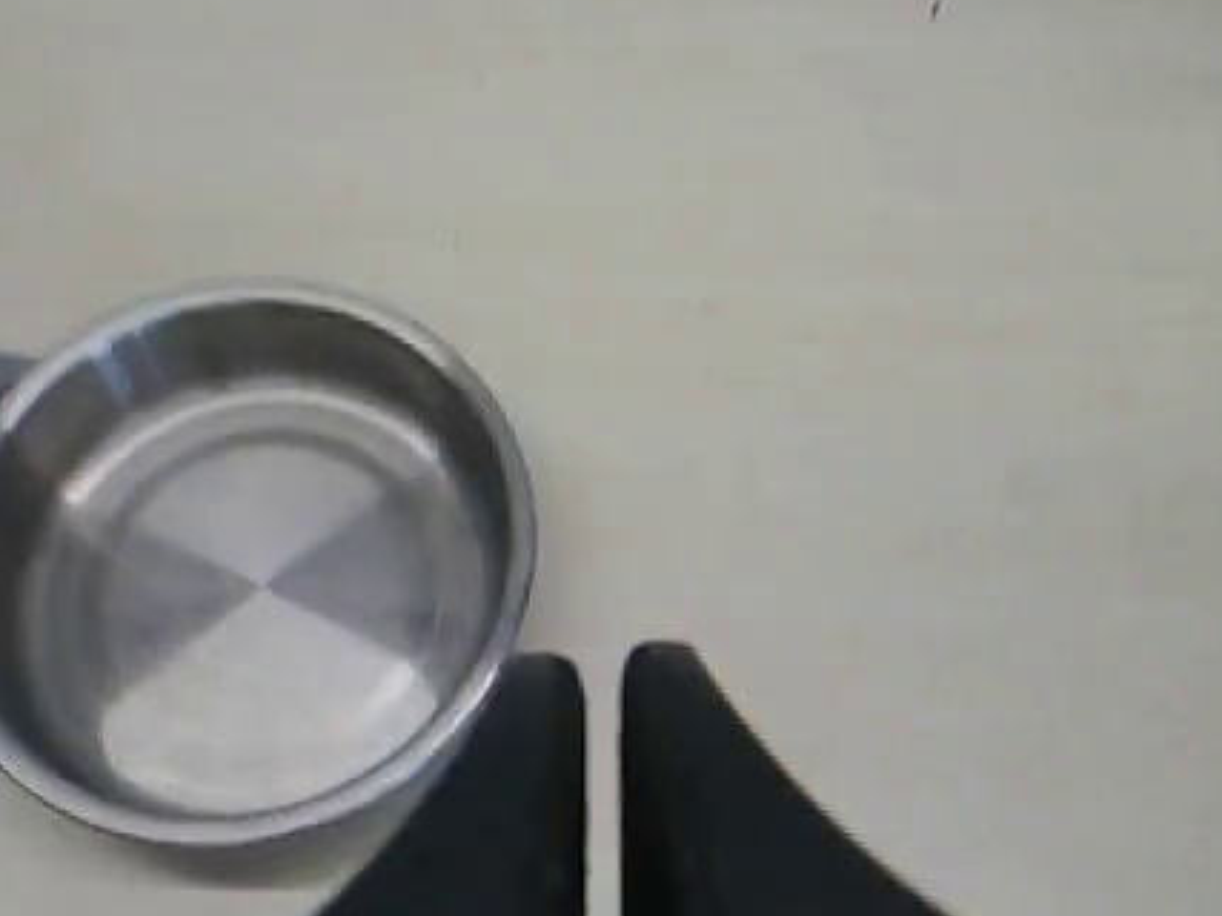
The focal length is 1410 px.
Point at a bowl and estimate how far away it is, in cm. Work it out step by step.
Position in the image: (233, 553)
Edges: (233, 287), (233, 845)
Apparent span = 845 - 287 = 558 px
Real span: about 17.7 cm
Distance from the camera = focal length * real span / apparent span = 1410 * 17.7 / 558 = 44.7 cm
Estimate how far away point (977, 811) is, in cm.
43.1
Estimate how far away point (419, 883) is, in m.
0.08
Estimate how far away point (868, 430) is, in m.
0.49
